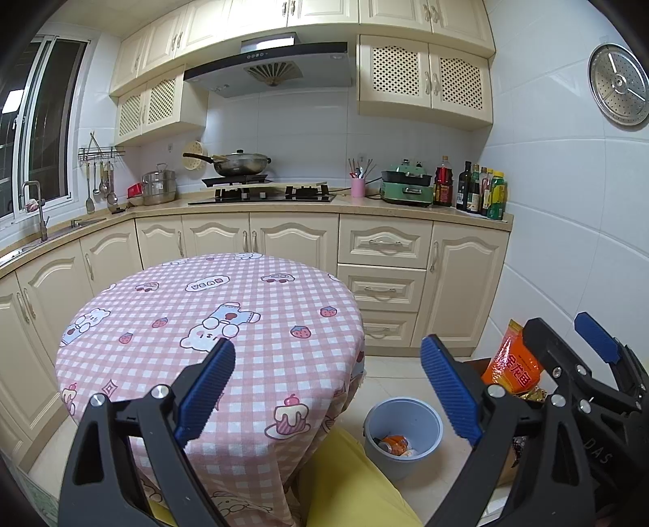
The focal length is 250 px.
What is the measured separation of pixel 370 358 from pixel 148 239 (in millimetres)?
1443

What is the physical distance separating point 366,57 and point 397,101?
308 millimetres

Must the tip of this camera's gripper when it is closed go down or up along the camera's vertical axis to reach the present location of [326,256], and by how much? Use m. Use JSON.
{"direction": "up", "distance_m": 0.102}

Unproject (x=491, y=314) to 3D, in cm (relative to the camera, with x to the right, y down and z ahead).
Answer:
(84.9, 22.2, 107.3)

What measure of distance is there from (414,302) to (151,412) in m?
1.180

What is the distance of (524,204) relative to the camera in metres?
0.812

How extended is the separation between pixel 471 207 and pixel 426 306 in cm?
55.4

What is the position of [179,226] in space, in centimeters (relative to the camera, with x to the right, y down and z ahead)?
(-77.6, -23.4, 113.4)

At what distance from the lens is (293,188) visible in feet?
4.350

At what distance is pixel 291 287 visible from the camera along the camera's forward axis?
46.8 centimetres

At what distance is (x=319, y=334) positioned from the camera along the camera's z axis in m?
0.334

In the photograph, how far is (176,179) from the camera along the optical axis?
159.7 centimetres

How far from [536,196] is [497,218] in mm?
266

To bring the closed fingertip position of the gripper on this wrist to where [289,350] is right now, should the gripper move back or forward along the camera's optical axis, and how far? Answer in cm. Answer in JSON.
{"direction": "forward", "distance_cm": 17.0}

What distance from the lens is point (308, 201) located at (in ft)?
3.495

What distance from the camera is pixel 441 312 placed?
1139 millimetres

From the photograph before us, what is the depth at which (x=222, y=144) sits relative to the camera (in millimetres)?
1480

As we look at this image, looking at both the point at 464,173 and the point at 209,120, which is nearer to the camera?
the point at 464,173

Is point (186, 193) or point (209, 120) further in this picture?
point (186, 193)

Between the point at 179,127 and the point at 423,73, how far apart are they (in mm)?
1579

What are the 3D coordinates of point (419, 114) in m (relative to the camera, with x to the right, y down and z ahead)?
(0.529, -0.899, 1.157)

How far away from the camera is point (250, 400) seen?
0.220 m

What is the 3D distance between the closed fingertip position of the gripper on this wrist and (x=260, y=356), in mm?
189

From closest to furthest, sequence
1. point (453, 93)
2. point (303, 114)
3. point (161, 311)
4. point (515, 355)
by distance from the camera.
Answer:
point (161, 311), point (515, 355), point (453, 93), point (303, 114)

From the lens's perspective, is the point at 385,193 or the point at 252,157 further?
the point at 252,157

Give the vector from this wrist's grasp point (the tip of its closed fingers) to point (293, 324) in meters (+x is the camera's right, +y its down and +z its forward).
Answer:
(-0.048, 0.043, 0.223)

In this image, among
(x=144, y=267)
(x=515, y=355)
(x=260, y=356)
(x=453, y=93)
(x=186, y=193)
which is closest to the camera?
(x=260, y=356)
